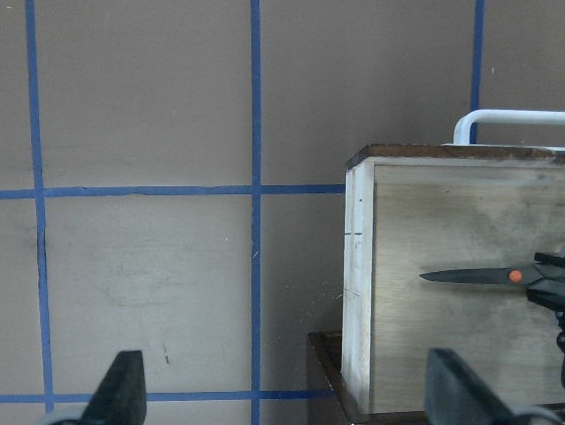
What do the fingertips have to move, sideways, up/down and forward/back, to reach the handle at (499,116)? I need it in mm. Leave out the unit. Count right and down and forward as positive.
182, -91, 245

